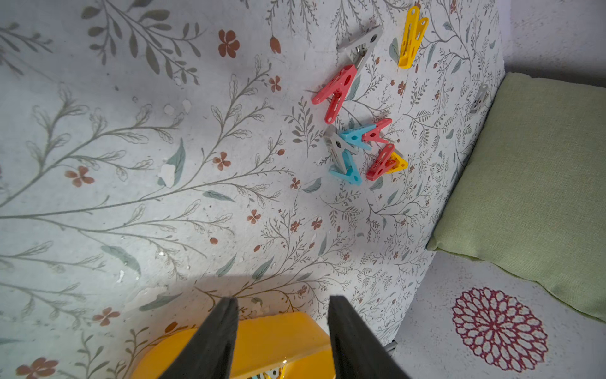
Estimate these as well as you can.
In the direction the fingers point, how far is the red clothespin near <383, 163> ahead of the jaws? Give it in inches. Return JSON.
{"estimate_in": 8.3}
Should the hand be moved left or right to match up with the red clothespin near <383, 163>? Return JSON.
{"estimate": "right"}
